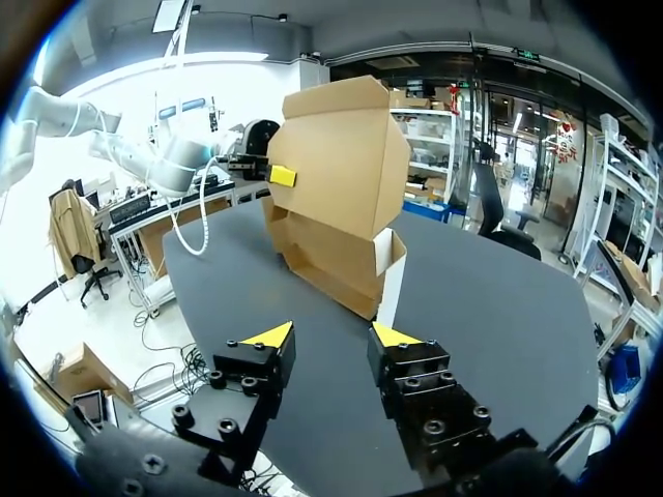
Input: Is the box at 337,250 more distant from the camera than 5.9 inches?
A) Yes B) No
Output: A) Yes
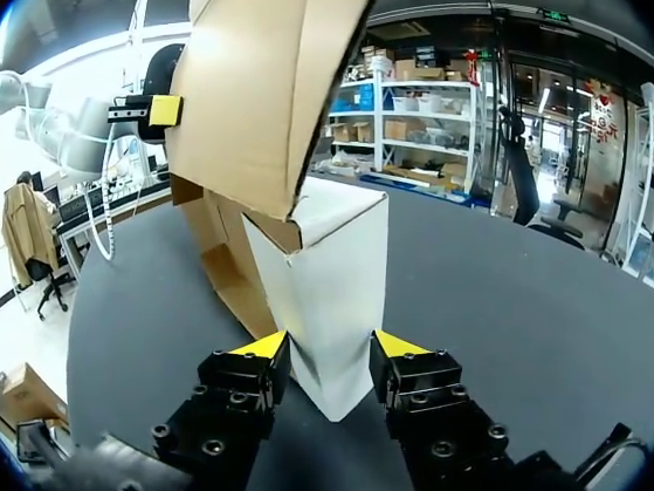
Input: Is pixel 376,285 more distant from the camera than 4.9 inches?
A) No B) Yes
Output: A) No
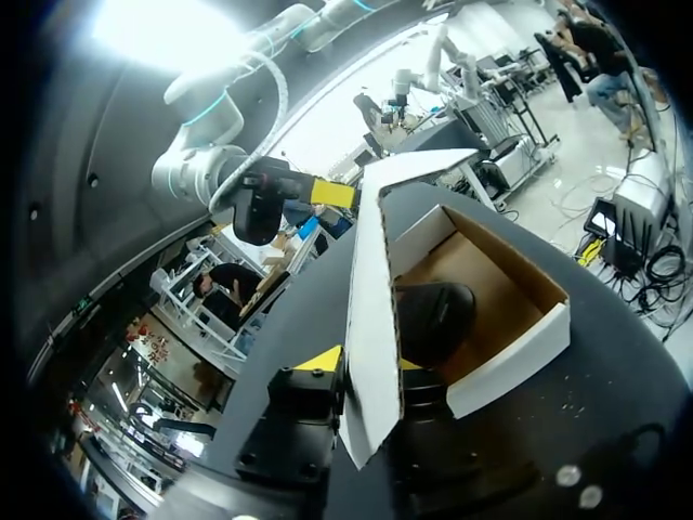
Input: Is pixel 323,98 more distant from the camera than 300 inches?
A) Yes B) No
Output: B) No
